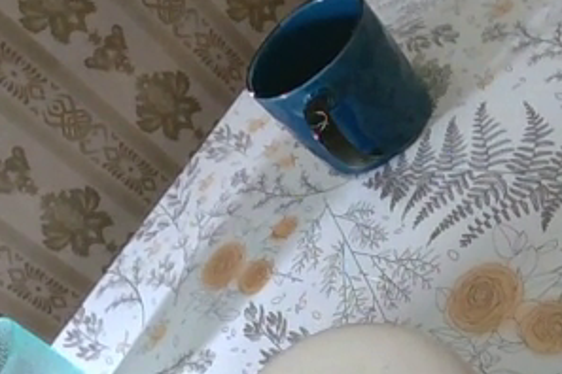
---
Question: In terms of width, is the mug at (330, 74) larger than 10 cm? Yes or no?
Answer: no

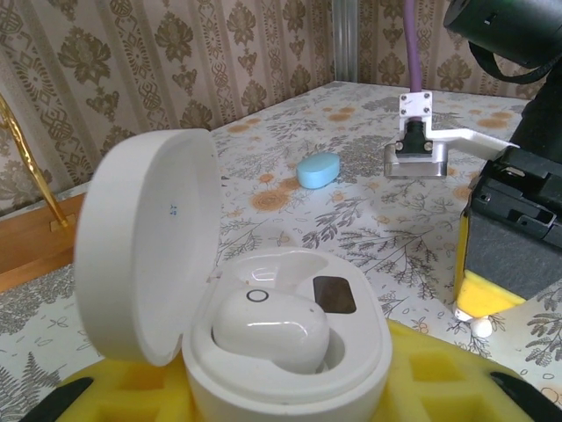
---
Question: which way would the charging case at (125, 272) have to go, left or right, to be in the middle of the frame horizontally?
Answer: right

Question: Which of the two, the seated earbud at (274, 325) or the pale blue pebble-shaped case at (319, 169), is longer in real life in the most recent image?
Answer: the pale blue pebble-shaped case

